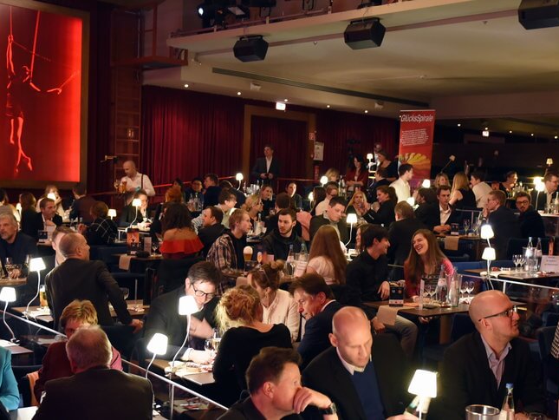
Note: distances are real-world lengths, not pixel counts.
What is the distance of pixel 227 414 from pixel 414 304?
12.0 ft

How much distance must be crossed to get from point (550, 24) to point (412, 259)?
142 inches

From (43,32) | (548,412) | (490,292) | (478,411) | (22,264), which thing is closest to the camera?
(478,411)

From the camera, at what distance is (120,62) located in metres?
16.1

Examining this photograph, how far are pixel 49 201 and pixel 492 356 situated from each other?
7975 mm

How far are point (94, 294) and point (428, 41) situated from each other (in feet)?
25.7

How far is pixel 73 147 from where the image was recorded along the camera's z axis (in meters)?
16.1

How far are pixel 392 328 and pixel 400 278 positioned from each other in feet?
4.55

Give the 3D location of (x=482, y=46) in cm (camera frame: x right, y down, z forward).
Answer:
(305, -245, 1221)

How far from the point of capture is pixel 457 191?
1143 cm

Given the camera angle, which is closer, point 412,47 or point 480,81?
point 412,47

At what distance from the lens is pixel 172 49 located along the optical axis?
15437mm

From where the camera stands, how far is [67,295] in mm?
5580

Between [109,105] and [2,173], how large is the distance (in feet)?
8.62

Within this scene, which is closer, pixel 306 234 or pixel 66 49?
pixel 306 234

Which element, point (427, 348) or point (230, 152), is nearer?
point (427, 348)

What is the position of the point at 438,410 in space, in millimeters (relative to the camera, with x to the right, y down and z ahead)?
(702, 883, 3580)

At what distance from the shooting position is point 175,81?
16156 mm

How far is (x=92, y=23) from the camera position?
52.7ft

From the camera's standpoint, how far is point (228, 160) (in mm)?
19066

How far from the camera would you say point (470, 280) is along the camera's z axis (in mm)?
6833

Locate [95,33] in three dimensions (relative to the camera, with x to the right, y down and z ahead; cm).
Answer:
(-362, -347, 1612)

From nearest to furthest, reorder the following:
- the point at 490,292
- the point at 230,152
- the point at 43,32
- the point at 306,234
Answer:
the point at 490,292 < the point at 306,234 < the point at 43,32 < the point at 230,152
